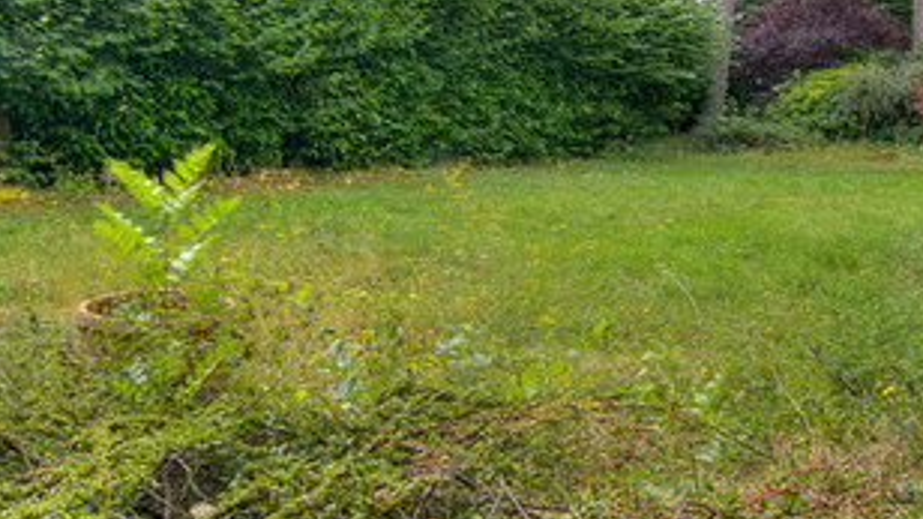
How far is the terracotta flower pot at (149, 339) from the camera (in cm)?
192.7
